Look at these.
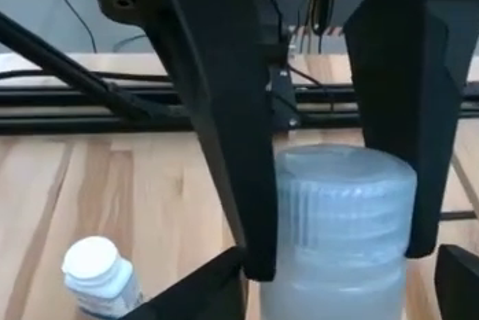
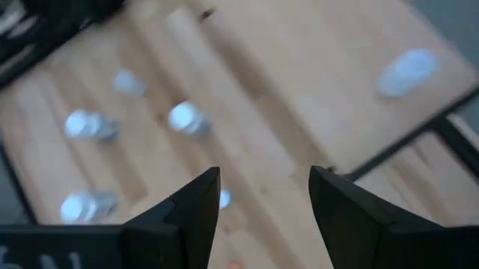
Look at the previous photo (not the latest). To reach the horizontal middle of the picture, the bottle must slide left.
